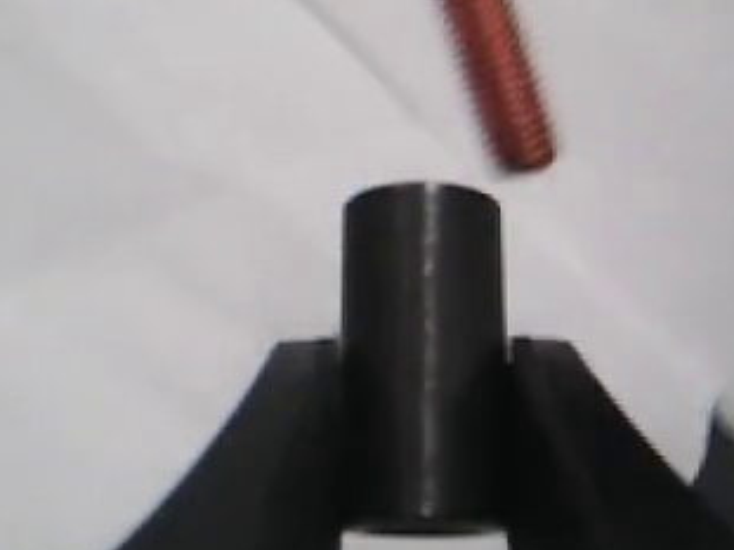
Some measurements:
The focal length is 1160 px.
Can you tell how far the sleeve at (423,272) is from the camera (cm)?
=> 11.6 cm
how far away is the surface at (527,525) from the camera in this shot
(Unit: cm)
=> 10.4 cm
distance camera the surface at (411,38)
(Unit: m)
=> 0.792 m
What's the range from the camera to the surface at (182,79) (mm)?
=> 678 mm
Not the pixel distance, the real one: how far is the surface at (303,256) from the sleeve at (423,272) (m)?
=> 0.515 m
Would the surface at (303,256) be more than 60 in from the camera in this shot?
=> No
